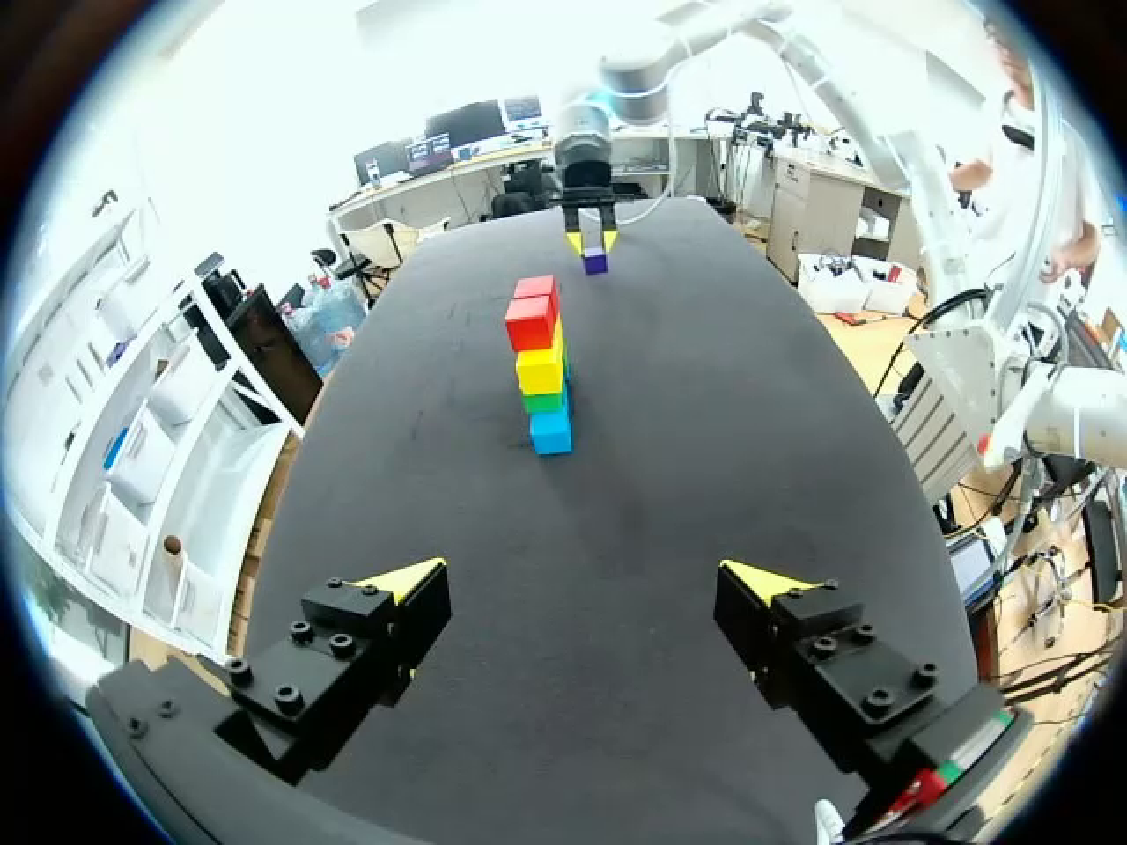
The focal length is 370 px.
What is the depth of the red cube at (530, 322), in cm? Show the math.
Actual size ~ 3.5 cm
Edge pixels: (506, 326), (555, 320)
Size in the image = sqrt((555 - 506)**2 + (326 - 320)**2) = 49 px
Distance = focal length * actual size / size in the image = 370 * 3.5 / 49 = 26.4 cm
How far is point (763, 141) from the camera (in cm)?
149.7
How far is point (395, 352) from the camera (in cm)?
45.9
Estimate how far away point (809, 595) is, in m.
0.074
